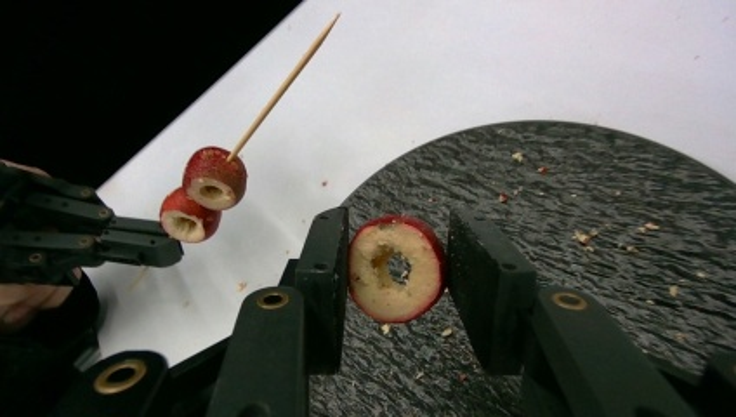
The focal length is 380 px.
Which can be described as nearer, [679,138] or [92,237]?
[679,138]

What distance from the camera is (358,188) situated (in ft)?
0.739

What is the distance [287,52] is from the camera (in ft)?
1.324

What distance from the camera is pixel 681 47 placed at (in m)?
0.207

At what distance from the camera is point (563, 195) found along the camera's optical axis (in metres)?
0.179

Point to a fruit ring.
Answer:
(396, 268)

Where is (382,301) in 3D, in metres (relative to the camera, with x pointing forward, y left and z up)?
(0.091, -0.004, -0.022)

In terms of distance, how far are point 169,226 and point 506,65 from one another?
0.776 feet

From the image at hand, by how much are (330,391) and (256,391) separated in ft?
0.466

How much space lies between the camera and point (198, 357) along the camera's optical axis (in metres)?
0.066

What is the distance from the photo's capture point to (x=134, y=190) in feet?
1.280

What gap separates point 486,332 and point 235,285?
0.219 metres

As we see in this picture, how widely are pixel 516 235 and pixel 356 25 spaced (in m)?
0.285

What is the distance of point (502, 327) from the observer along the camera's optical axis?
2.87 inches

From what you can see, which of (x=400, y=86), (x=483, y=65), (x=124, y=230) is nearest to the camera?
(x=124, y=230)

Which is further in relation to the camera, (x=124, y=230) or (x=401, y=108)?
(x=401, y=108)

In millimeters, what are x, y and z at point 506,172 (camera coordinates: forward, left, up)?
(196, -73, 19)

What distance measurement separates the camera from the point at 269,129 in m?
0.343
